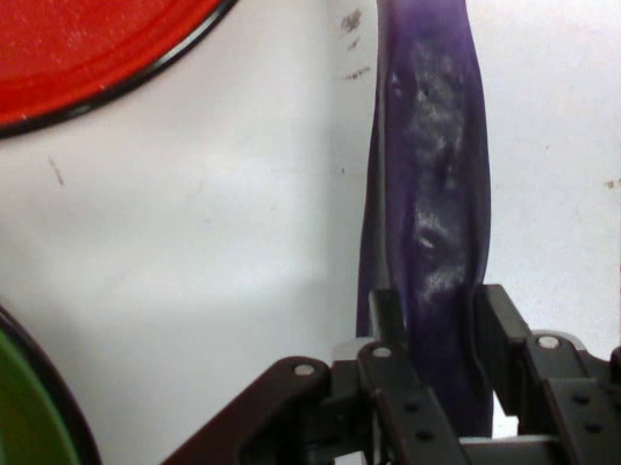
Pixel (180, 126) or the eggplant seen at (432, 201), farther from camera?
That would be pixel (180, 126).
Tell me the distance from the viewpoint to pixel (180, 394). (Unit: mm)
It's roughly 255 mm from the lens.
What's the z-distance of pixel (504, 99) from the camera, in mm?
About 281 mm from the camera.
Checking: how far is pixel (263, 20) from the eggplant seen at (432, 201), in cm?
Roughly 11.8 cm in a straight line.
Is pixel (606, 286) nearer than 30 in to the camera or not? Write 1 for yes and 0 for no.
1
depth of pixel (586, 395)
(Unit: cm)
It's roughly 12.1 cm from the lens.
